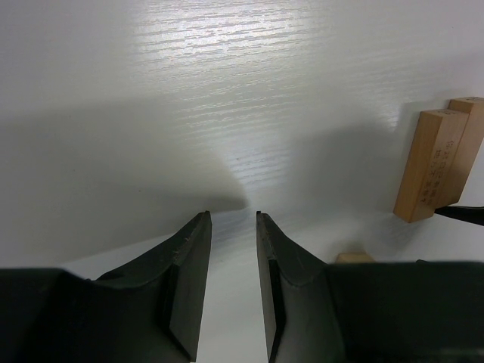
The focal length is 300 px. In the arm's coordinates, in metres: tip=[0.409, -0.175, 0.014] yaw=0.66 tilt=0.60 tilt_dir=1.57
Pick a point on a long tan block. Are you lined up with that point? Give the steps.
Long tan block: at (439, 130)
Spot straight below the gripper: (226, 212)
Error right in the image: about 0.129 m
Error up in the image: about 0.034 m
Image right, in the arm's axes = (cos(yaw), sin(yaw)) = (cos(0.66), sin(0.66)) = (0.790, 0.613)
Image up, in the arm's axes = (-sin(yaw), cos(yaw)) = (-0.613, 0.790)
Move = error right * image right + error up * image up = 0.129 * (0.790, 0.613) + 0.034 * (-0.613, 0.790) = (0.081, 0.106) m
Target = tip + move = (0.409, -0.175) + (0.081, 0.106) = (0.490, -0.069) m
Distance to move = sqrt(0.081^2 + 0.106^2) = 0.133 m
Lined up (within 0.02 m)? 0.133 >= 0.02, so no
